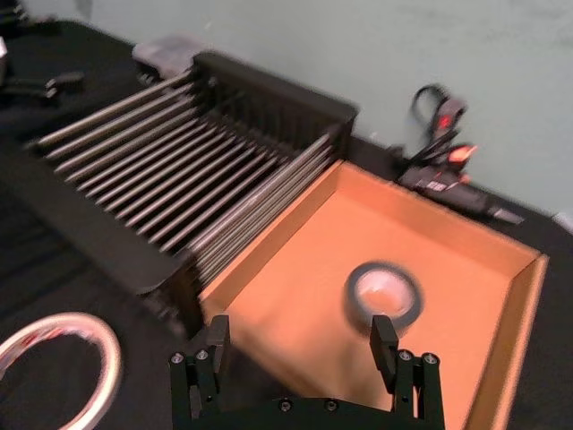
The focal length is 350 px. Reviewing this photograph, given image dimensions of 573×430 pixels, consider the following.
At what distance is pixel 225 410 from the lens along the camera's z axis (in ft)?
0.78

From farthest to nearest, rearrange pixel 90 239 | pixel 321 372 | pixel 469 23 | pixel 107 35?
1. pixel 107 35
2. pixel 469 23
3. pixel 321 372
4. pixel 90 239

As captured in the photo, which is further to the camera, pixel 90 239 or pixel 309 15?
pixel 309 15

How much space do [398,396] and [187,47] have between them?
0.54 meters

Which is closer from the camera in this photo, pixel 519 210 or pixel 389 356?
pixel 389 356

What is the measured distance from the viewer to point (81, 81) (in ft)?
1.05

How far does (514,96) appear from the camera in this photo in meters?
0.33

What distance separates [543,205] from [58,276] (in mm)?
485

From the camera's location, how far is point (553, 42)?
0.963ft

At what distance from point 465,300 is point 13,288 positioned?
1.261 feet

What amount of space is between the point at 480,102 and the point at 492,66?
36 millimetres

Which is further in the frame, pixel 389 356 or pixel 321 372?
pixel 321 372

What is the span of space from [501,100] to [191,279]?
332 millimetres

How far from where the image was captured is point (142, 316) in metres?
0.28

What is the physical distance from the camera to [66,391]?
241mm

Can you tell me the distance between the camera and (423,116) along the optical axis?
1.308 feet

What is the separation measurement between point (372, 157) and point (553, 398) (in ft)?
0.96

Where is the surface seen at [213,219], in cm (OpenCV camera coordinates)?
(-7.6, -0.1, 35.5)

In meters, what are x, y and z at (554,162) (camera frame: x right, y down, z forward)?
(0.263, -0.057, 0.346)

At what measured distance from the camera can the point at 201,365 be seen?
0.15 m

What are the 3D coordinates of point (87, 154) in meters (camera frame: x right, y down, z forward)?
(-0.201, -0.066, 0.350)

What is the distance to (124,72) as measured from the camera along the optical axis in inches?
22.54

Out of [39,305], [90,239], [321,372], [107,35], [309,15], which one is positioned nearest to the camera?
[90,239]
